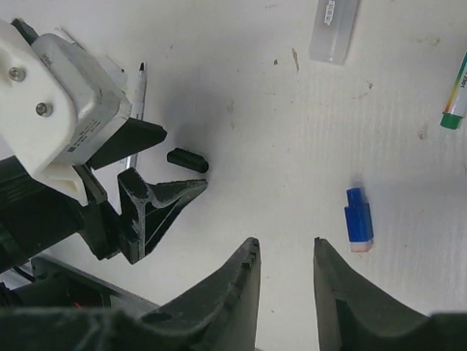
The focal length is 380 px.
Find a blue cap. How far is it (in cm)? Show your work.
Location: (359, 210)
Opposite edges: (354, 188), (362, 243)
Span in the image = √((362 − 354)² + (243 − 188)²) = 56 px
Physical span ≈ 3.4 cm
Depth = focal length × physical span ÷ span in the image = 380 × 3.4 ÷ 56 = 23.1 cm
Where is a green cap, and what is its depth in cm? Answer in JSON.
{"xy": [451, 121], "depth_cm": 19.5}
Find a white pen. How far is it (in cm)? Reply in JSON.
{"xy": [142, 79], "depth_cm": 34.2}
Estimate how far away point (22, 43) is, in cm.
15.2
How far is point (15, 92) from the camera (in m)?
0.15
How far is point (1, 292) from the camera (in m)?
0.45
